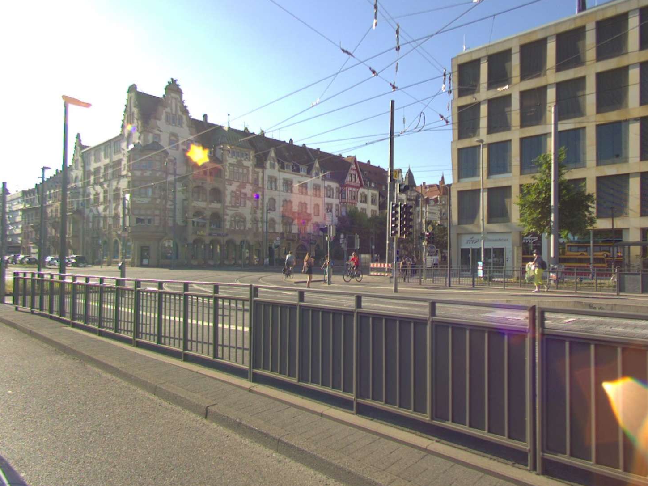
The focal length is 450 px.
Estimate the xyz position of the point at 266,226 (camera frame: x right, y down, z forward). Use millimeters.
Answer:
(-8028, -2348, 63389)

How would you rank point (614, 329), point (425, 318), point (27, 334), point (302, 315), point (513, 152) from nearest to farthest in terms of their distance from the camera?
1. point (27, 334)
2. point (614, 329)
3. point (425, 318)
4. point (302, 315)
5. point (513, 152)

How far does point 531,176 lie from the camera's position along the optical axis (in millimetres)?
34390

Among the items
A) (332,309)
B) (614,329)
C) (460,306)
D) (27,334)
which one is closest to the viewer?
(27,334)

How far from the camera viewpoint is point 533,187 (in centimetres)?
2872

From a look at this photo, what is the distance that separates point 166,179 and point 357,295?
50751 millimetres

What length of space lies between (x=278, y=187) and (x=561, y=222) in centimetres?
5521

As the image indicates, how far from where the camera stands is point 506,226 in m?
35.7

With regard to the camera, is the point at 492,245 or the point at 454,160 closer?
the point at 492,245

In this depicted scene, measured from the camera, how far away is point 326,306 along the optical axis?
14209mm

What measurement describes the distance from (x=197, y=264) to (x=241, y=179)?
14124mm

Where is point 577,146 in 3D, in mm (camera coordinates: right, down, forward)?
(19035, -7004, 32458)

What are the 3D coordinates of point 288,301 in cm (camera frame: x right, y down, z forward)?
(-122, 200, 1585)

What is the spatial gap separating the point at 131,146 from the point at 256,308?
5773 centimetres

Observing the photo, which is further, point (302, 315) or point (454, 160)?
point (454, 160)

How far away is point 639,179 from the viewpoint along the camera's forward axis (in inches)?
1153

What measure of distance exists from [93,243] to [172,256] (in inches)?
939

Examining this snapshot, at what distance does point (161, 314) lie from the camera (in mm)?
11557

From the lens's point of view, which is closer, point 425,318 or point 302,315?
point 425,318

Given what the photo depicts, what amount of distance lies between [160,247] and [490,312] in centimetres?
5605

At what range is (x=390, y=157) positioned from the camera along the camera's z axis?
34486 mm

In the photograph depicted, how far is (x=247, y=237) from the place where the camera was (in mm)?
69326

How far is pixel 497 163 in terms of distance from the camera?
120ft
